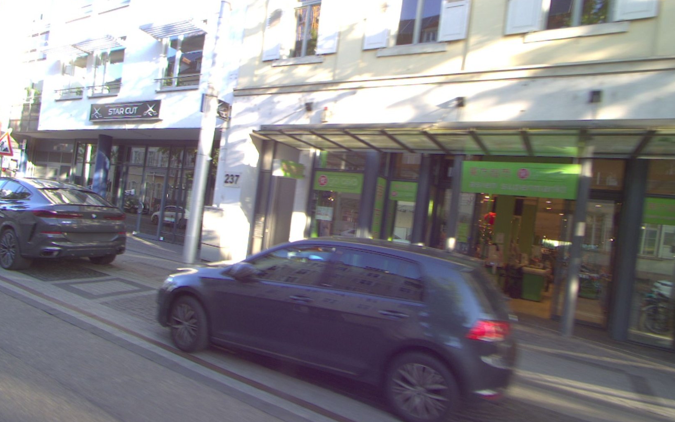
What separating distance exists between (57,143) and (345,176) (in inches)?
642

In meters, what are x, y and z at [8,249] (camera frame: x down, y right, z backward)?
(0.70, -6.24, -7.42)

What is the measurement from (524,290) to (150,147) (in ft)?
44.8

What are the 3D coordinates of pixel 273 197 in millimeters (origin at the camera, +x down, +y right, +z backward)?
(-357, -1758, -11050)

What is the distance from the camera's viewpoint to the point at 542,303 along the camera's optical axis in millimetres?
11861

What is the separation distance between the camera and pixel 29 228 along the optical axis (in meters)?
7.03

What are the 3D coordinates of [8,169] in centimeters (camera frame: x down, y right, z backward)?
(-190, -1577, -1887)

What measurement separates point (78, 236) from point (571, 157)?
9032mm

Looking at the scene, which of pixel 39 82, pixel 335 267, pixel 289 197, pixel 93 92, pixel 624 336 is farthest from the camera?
pixel 39 82

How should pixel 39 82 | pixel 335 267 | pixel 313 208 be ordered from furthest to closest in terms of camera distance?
1. pixel 39 82
2. pixel 313 208
3. pixel 335 267

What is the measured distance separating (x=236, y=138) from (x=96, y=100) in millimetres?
7346

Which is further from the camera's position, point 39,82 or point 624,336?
point 39,82

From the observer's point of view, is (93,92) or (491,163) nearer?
(491,163)

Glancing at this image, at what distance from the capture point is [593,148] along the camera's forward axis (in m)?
7.36

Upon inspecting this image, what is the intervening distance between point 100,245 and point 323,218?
4.72 metres

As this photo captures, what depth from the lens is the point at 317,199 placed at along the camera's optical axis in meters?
9.97

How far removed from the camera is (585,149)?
652 centimetres

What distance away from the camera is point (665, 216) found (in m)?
7.39

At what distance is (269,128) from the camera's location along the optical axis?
27.9ft

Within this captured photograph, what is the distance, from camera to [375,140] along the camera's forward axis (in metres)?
9.12

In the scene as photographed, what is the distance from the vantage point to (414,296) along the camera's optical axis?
374 centimetres

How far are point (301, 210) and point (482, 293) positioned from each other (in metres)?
6.64
